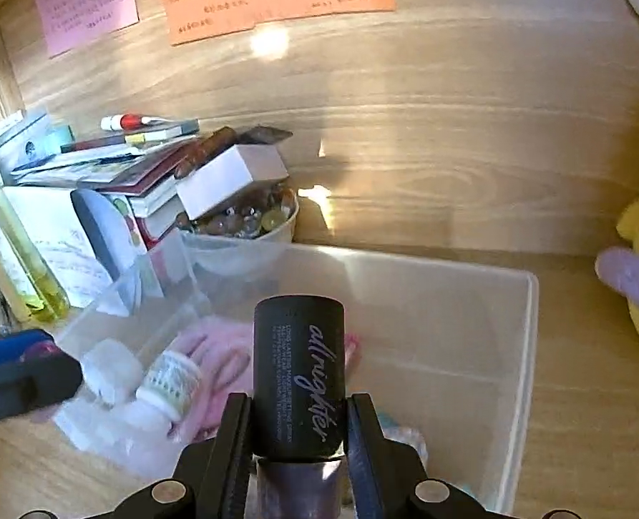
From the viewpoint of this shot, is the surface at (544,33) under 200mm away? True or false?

False

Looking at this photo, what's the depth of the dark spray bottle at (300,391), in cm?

Around 10.7cm

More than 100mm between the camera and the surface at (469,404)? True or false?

True

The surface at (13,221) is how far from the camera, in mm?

Around 339mm

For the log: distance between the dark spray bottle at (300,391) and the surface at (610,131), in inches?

Around 12.8in

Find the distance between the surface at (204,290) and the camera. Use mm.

Around 350mm

